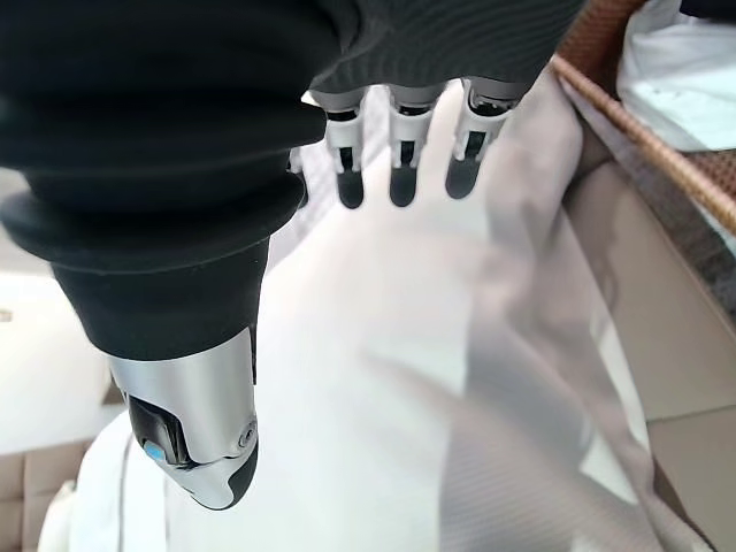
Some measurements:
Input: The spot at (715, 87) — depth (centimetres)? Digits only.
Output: 29.6
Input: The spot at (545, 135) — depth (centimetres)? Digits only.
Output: 29.7
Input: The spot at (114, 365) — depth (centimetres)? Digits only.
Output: 6.6
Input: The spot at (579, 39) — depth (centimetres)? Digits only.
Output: 34.6
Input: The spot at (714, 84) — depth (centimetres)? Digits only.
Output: 29.5
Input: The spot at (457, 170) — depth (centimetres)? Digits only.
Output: 15.7
